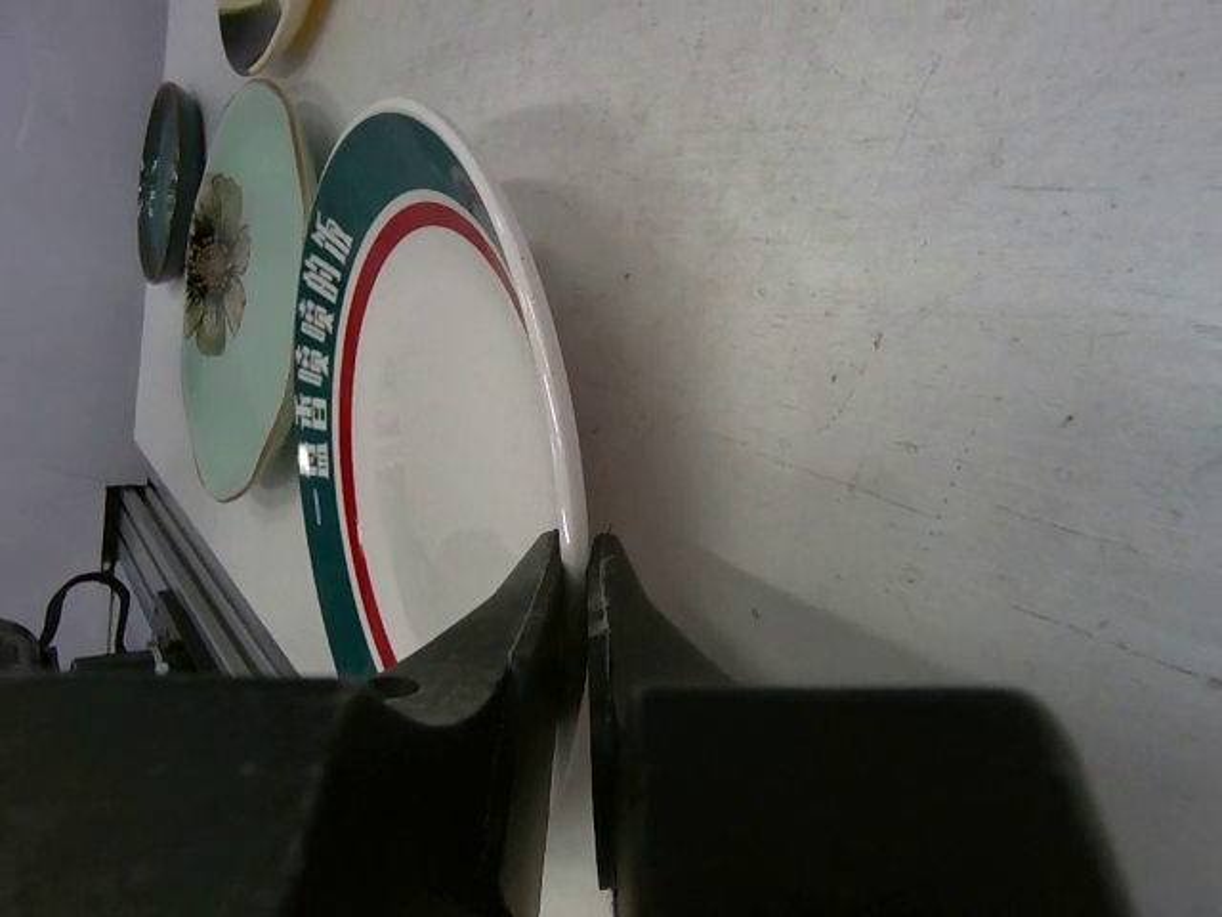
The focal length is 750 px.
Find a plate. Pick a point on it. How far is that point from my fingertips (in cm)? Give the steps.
Where the fingertips would meet: pixel (579, 553), depth ≈ 14.9 cm
Plate: pixel (252, 205), depth ≈ 38.4 cm
Forward = object depth - fingertip depth = 38.4 - 14.9 = 23.5 cm
Right of the fingertips ≈ -17.9 cm
Down from the fingertips ≈ -15.3 cm
Total distance = sqrt(forward^2 + right^2 + down^2) = sqrt(23.5^2 + (-17.9)^2 + (-15.3)^2) = 33.3 cm
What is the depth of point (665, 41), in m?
0.176
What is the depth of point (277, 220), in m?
0.359
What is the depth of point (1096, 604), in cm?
10.7
